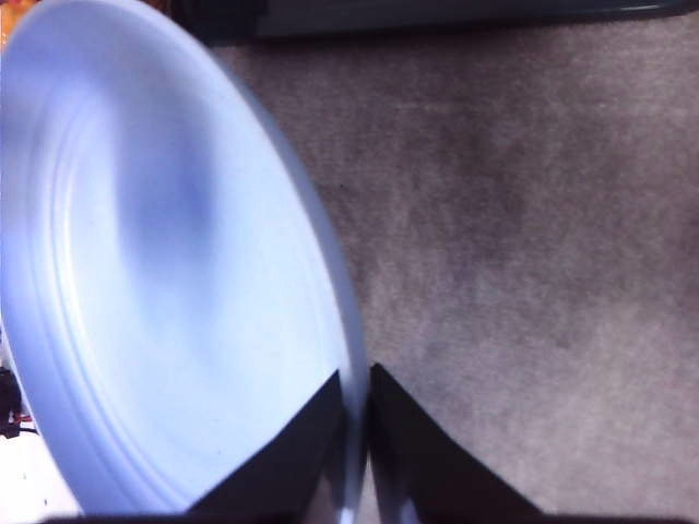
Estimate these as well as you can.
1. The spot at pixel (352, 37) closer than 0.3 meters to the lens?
yep
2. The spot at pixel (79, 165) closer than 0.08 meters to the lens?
nope
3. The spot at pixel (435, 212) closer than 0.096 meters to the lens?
nope
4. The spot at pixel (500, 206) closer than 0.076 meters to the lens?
nope
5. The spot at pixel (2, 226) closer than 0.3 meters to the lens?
yep
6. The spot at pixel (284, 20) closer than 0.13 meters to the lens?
nope
